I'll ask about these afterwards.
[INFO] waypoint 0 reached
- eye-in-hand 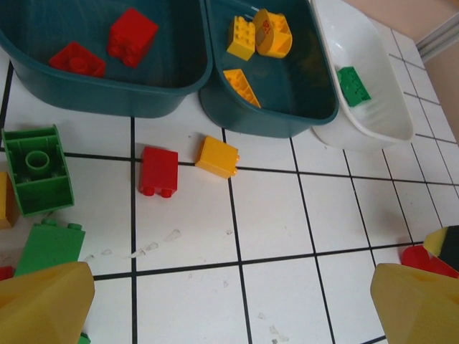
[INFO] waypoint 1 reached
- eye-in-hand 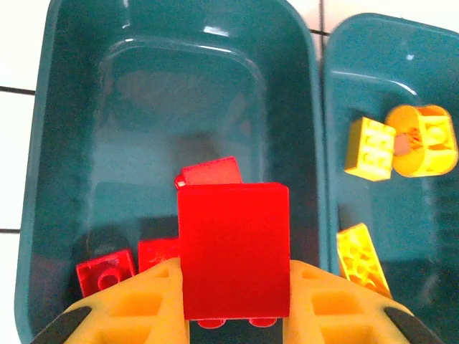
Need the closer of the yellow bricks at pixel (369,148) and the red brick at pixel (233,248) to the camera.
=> the red brick
